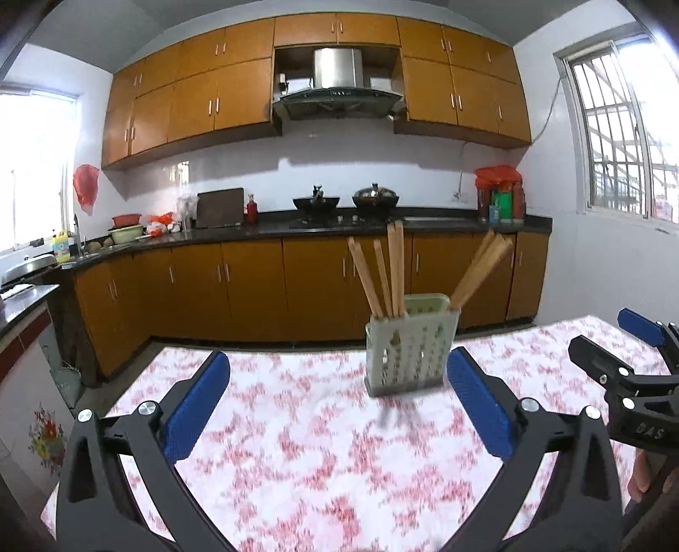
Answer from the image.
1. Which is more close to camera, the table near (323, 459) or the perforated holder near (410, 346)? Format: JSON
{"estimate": "table"}
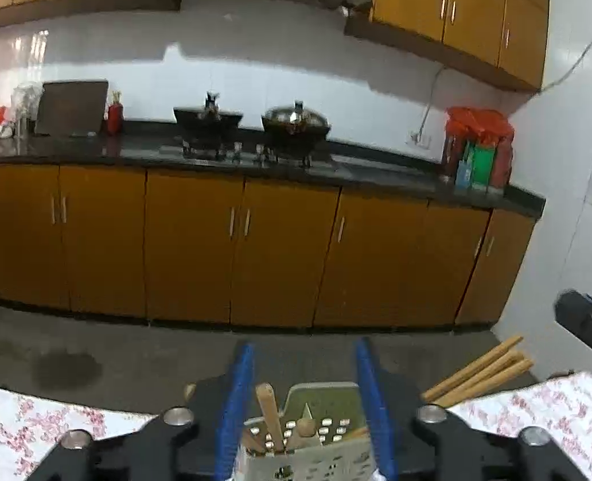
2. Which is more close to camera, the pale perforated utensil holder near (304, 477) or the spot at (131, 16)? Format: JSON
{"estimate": "pale perforated utensil holder near (304, 477)"}
